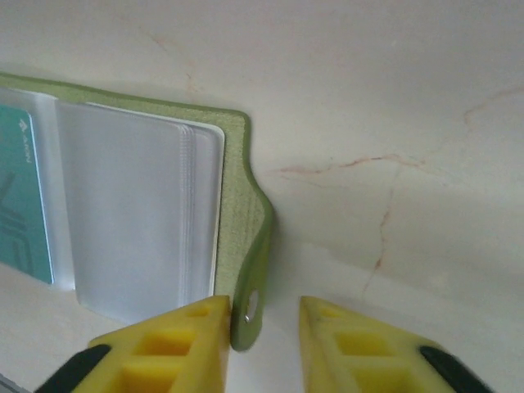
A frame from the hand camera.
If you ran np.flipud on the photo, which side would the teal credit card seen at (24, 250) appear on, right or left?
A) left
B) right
A) left

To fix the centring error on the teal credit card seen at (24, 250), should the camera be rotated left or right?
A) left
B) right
A) left

